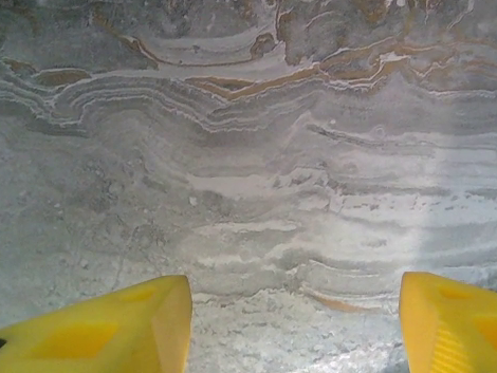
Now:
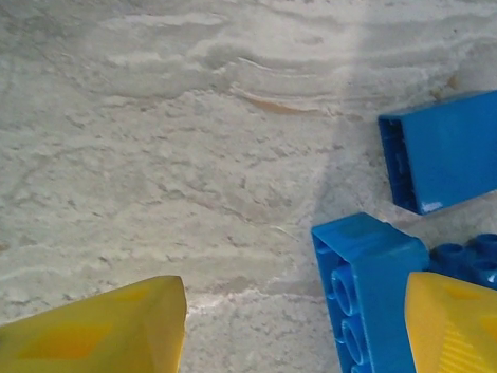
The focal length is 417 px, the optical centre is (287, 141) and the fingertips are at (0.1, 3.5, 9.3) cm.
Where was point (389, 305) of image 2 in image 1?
out of view
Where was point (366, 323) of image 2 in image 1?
out of view
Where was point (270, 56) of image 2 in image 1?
[337, 257]
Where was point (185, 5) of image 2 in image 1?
[266, 214]
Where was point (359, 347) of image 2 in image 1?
out of view
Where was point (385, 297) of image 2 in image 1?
out of view
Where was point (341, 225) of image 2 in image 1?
out of view
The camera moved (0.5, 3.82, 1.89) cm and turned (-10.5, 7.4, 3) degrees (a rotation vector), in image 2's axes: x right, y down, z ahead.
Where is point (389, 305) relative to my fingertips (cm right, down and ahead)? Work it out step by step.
Same point in image 1: out of view, so can't triangulate
Depth ≈ 10.8 cm
Right of the camera = (x − centre x) × depth / focal length = (389 − 287) × 10.8 / 417 = 2.6 cm
Down from the camera = (y − centre y) × depth / focal length = (305 − 141) × 10.8 / 417 = 4.2 cm
From the fingertips = (right, down, depth) − fingertips = (2.6, 4.2, 10.8) − (0.1, 3.5, 9.3) = (2.5, 0.7, 1.5) cm
Between the fingers? maybe
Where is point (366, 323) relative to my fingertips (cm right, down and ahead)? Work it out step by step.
Same point in image 1: out of view, so can't triangulate
Depth ≈ 10.6 cm
Right of the camera = (x − centre x) × depth / focal length = (366 − 287) × 10.6 / 417 = 2.0 cm
Down from the camera = (y − centre y) × depth / focal length = (323 − 141) × 10.6 / 417 = 4.6 cm
From the fingertips = (right, down, depth) − fingertips = (2.0, 4.6, 10.6) − (0.1, 3.5, 9.3) = (1.9, 1.1, 1.3) cm
Between the fingers? maybe
